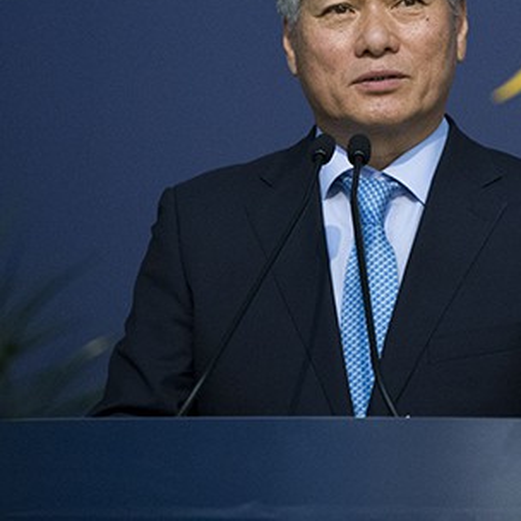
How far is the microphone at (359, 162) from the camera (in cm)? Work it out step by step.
Edge pixels: (357, 133), (389, 416)
Actual size across the line of sight ≈ 24.8 cm
Apparent size = sqrt((389 - 357)^2 + (416 - 133)^2) = 285 px
Focal length ≈ 7160 px
Depth = focal length * actual size / apparent size = 7160 * 24.8 / 285 = 623.0 cm
